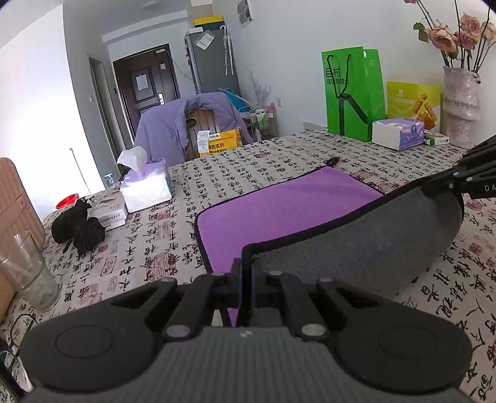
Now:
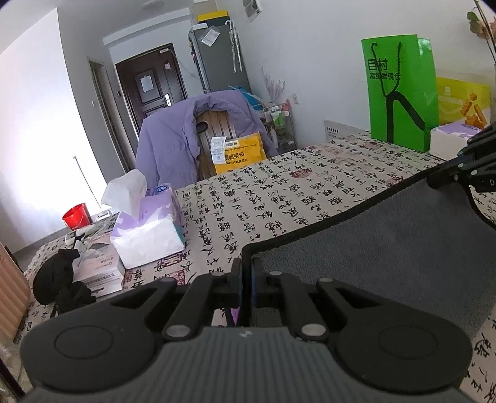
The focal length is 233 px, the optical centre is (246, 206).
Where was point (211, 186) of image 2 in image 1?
[194, 164]
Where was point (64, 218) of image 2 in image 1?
[57, 206]
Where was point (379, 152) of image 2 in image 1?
[329, 141]
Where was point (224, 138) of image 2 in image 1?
[208, 131]
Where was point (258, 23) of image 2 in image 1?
[249, 30]
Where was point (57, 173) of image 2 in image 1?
[53, 163]
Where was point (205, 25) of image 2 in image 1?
[201, 29]
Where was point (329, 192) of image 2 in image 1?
[278, 165]
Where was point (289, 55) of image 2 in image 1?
[275, 62]
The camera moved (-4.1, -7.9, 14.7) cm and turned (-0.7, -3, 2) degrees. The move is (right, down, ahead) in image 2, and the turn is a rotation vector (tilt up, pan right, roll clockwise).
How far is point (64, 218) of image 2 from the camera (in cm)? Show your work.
Match in image 1: (57, 206)
Lens distortion: too large to triangulate
Depth by eye ≈ 208.9 cm
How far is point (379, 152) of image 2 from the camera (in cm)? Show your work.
Match in image 1: (329, 141)
Lens distortion: too large to triangulate
Depth by eye ≈ 45.8 cm
